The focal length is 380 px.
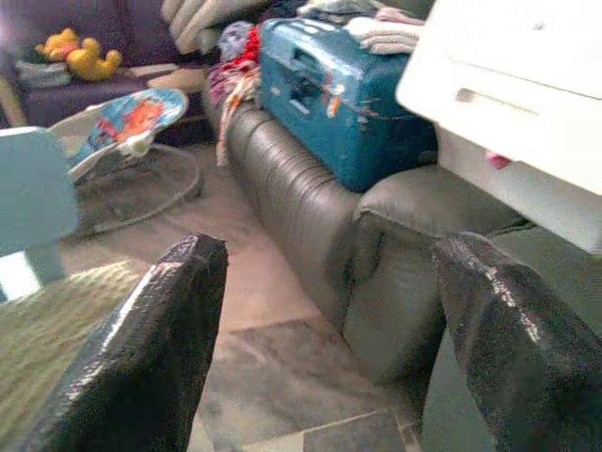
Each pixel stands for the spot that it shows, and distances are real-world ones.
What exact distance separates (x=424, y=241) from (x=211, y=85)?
1.124 metres

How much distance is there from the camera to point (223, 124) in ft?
4.278

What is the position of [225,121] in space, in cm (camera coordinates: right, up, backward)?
(-26.1, 33.9, -129.8)

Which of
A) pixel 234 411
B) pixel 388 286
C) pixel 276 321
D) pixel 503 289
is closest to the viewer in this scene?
pixel 503 289

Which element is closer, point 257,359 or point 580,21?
point 580,21

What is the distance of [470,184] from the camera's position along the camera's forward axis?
663mm

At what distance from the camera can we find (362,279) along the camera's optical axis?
0.805 meters

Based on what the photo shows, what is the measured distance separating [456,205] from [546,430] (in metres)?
0.586

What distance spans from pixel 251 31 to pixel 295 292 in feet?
3.082

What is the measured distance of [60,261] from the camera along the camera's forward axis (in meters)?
0.674

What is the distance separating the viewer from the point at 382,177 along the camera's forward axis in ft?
2.547

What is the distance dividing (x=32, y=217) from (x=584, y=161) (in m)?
0.779

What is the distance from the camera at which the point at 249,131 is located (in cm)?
117.4

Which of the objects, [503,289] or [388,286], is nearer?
[503,289]

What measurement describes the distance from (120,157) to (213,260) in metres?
1.413

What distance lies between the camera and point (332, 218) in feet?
2.593

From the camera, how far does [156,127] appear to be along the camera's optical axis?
4.479 ft

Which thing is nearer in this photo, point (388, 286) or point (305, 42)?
point (388, 286)

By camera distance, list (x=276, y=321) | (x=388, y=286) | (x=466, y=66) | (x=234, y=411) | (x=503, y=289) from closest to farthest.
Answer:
(x=503, y=289) < (x=466, y=66) < (x=388, y=286) < (x=234, y=411) < (x=276, y=321)

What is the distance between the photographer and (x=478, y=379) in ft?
0.262

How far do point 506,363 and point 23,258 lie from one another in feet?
2.466

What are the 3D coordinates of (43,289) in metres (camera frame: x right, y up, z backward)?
(-0.437, -0.113, -0.645)

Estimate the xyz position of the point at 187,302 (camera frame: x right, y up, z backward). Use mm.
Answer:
(-21, -15, -70)
